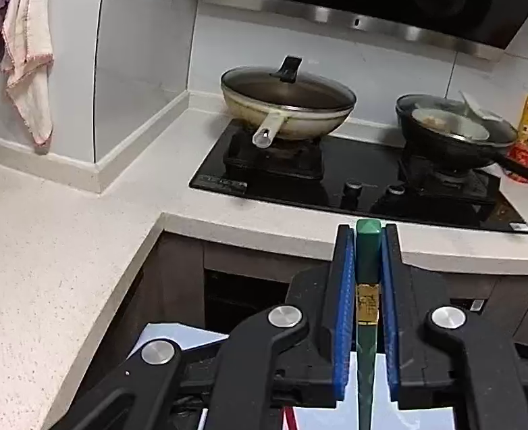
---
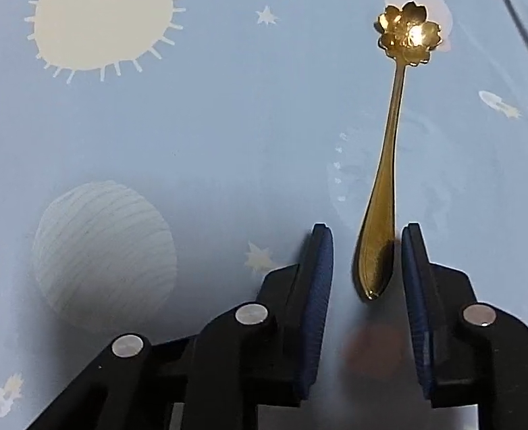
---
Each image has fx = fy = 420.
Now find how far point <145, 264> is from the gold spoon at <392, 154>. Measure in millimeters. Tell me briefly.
Close to 91 millimeters.
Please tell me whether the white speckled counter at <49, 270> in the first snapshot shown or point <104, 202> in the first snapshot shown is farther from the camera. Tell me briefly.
Point <104, 202> in the first snapshot shown sits farther back.
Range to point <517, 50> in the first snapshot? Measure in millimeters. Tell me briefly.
It's about 1025 millimeters away.
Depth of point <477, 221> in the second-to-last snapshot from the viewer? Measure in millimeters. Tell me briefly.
Point <477, 221> in the second-to-last snapshot sits about 826 millimeters away.
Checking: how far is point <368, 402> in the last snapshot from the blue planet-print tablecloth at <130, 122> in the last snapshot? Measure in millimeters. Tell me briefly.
Somewhere around 117 millimeters.
